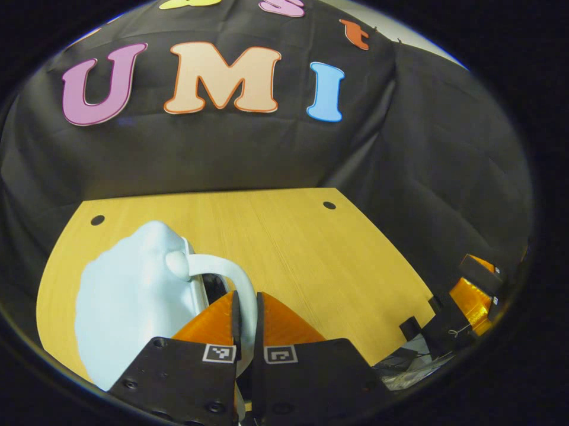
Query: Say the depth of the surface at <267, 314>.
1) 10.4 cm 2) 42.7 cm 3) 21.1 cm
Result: 1
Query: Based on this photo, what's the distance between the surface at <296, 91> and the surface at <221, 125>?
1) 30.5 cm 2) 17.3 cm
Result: 1
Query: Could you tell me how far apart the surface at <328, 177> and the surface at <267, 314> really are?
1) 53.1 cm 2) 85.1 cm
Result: 2
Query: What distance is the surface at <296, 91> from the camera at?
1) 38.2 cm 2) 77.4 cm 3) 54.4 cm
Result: 3
